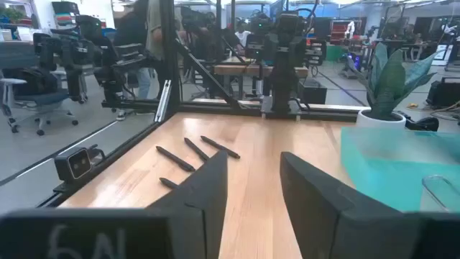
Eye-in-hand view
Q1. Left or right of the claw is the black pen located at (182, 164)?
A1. Left.

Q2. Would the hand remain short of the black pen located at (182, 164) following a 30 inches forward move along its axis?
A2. No.

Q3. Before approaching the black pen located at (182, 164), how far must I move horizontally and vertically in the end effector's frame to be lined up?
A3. Left by 4.0 inches, down by 6.5 inches.

